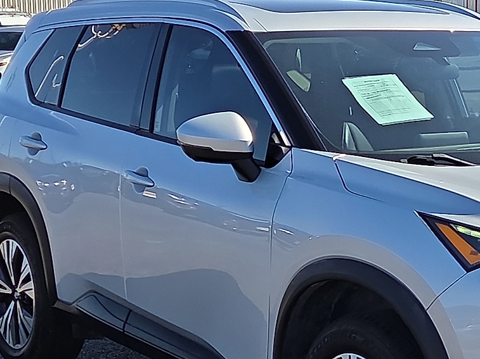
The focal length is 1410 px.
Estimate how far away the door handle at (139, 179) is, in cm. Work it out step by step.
Opposite edges: (125, 178), (151, 178)
Real size ≈ 9.6 cm
Size in pixels = 151 − 125 = 26 px
Depth = focal length × real size / size in pixels = 1410 × 9.6 / 26 = 520.6 cm
